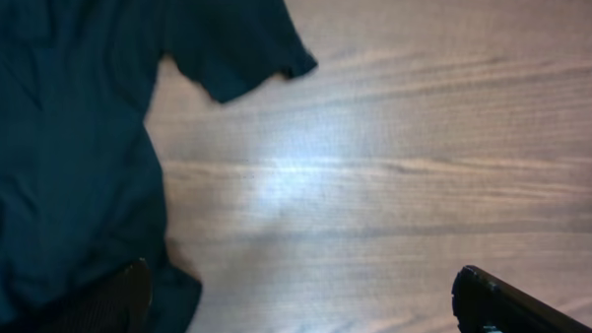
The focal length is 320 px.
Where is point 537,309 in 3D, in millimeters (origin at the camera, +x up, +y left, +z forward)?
(-30, -50, 64)

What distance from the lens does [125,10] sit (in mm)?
287

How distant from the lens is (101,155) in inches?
10.88

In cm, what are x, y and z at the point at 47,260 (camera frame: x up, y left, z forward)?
(-7.6, 20.0, 26.2)

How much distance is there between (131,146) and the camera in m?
0.286

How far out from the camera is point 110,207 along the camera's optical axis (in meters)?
0.273

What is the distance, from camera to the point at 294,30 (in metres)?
0.322

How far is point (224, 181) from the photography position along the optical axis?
1.011 feet

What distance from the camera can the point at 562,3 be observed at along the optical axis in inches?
15.20

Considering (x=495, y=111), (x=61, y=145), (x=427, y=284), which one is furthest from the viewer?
(x=495, y=111)

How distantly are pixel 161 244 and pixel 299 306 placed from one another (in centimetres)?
14.3

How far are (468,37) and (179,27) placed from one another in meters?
0.315

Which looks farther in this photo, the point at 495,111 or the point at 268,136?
the point at 495,111

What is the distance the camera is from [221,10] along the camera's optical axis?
30.2 centimetres

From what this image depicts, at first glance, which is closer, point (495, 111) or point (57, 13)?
point (57, 13)

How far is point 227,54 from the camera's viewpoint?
0.304 meters

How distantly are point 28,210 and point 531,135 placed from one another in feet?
1.677

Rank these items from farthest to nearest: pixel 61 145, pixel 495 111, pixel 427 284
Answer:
1. pixel 495 111
2. pixel 427 284
3. pixel 61 145

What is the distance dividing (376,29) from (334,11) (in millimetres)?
50

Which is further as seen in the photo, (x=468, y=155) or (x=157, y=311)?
(x=468, y=155)

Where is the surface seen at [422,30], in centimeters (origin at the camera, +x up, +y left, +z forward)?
(15.3, -14.2, 35.3)

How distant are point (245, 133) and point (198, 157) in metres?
0.050

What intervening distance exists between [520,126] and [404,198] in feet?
0.562
